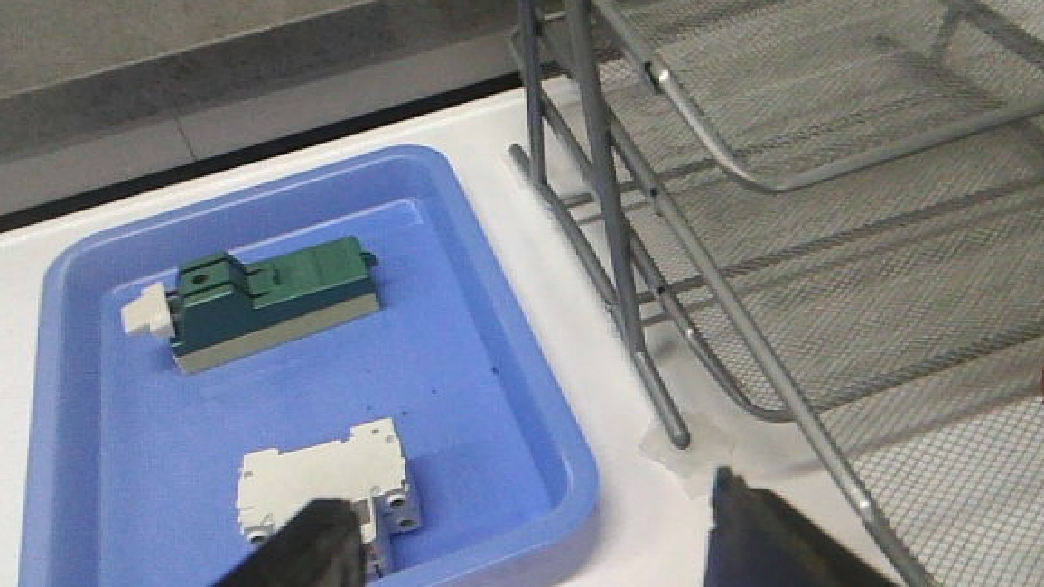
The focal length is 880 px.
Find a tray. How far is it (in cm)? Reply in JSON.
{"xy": [141, 443], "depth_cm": 48.7}
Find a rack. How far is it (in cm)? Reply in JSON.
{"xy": [864, 253], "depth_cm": 48.3}
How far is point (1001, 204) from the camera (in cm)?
49.0
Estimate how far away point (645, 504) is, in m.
0.423
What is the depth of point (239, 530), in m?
0.441
